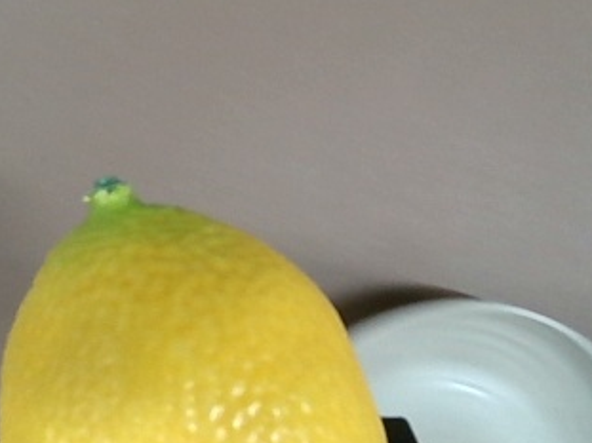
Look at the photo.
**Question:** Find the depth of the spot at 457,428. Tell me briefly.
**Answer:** The camera sees the spot at 457,428 at a depth of 33.5 centimetres.

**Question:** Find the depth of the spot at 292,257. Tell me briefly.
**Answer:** The camera sees the spot at 292,257 at a depth of 31.3 centimetres.

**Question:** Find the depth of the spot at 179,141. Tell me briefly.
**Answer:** The camera sees the spot at 179,141 at a depth of 29.7 centimetres.

